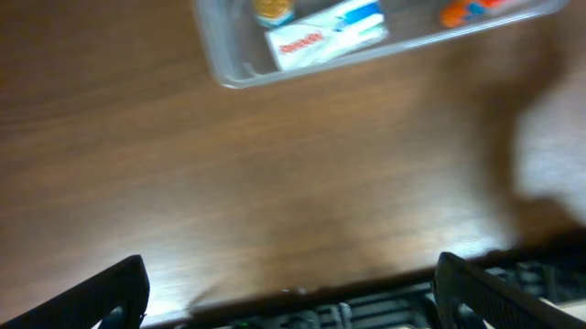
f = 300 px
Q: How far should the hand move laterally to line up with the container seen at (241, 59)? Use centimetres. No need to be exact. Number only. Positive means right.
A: -7
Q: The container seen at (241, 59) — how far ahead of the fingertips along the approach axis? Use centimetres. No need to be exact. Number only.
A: 32
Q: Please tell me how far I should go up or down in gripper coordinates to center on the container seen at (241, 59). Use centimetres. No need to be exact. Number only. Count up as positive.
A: 3
